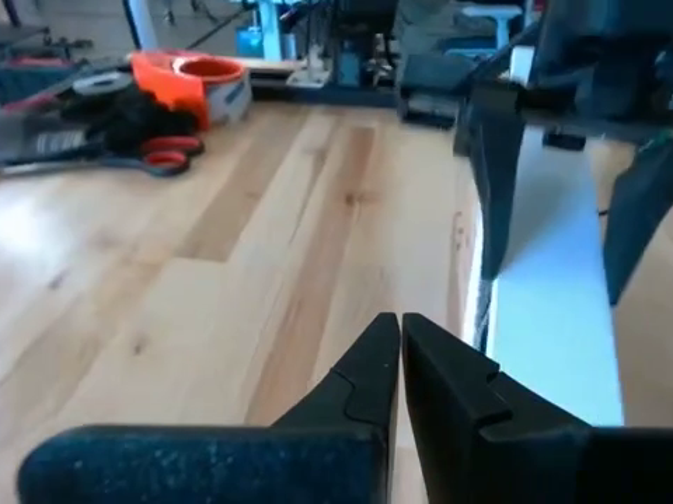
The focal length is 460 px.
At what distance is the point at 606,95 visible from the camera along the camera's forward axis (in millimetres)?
194

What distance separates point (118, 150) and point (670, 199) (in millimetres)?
477

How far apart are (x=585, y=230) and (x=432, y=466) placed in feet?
0.55

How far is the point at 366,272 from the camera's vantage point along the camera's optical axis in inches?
13.66

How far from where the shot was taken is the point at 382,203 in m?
0.42

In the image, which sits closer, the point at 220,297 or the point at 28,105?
the point at 220,297

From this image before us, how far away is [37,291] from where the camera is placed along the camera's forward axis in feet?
1.11

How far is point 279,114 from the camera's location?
584 mm

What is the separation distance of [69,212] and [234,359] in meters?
0.24

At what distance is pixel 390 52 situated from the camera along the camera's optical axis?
0.59 m

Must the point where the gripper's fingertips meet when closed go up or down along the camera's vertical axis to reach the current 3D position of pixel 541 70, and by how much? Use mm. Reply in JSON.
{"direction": "up", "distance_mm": 101}

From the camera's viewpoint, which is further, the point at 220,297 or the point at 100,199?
the point at 100,199

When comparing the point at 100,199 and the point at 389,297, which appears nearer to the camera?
the point at 389,297

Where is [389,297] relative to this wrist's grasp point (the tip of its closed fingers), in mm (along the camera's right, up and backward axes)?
(23, -13, -216)

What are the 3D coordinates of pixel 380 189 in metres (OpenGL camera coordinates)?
(0.043, 0.060, -0.438)

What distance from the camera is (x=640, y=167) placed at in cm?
19.9

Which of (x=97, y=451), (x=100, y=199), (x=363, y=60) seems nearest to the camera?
(x=97, y=451)

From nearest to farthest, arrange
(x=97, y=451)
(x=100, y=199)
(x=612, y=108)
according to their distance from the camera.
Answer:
(x=97, y=451) → (x=612, y=108) → (x=100, y=199)

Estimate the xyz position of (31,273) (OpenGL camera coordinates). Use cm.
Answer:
(-23.2, -1.7, -35.4)

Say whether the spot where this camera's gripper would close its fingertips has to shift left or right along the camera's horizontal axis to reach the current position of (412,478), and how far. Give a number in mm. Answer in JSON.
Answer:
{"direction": "right", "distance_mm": 24}

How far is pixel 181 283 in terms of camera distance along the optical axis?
13.44 inches

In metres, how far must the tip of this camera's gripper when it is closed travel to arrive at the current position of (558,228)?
0.14

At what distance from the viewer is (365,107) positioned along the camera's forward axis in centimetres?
59.9

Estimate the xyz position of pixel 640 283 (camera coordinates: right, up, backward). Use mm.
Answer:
(229, -24, -331)

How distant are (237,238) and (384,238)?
122 mm

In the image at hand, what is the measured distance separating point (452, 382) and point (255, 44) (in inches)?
109.95

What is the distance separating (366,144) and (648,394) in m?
0.36
